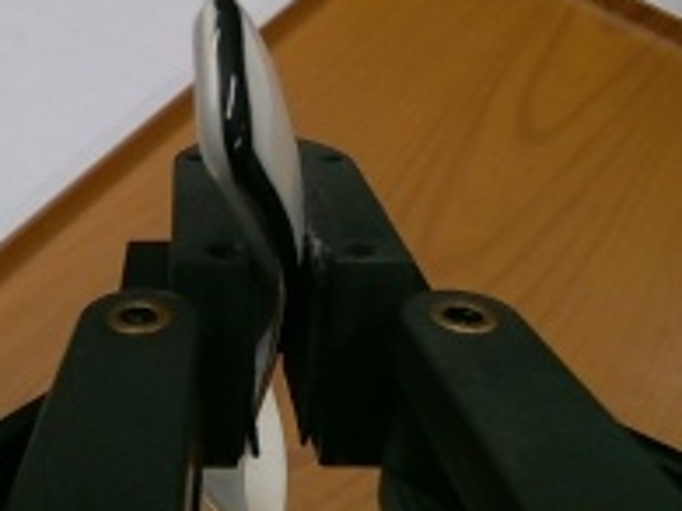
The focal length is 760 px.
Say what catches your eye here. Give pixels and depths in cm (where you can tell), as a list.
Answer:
- wooden tray (603, 166): 34.7 cm
- white spoon (236, 99)

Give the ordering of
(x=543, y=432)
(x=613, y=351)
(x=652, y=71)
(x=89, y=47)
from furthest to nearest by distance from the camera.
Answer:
(x=652, y=71) → (x=89, y=47) → (x=613, y=351) → (x=543, y=432)

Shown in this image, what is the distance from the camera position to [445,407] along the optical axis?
6.9cm

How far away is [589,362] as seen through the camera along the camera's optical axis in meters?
0.292

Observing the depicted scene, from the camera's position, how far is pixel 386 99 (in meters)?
0.344

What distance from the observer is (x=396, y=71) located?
356 mm

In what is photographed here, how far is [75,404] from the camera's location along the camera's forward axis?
6.1 centimetres

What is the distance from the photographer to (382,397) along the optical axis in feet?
0.288

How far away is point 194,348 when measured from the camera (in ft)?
0.232

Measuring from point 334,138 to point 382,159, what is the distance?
0.073 feet

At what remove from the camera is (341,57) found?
0.354 metres

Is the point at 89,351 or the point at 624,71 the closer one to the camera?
the point at 89,351

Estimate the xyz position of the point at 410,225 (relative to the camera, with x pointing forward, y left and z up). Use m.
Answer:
(0.309, -0.026, 0.012)

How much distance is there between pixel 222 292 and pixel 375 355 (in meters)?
0.018

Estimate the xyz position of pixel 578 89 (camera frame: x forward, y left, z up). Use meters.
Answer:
(0.372, -0.108, 0.078)

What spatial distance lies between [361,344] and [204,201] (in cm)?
2.7

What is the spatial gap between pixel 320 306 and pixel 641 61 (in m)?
0.354

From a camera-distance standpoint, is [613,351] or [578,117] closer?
[613,351]
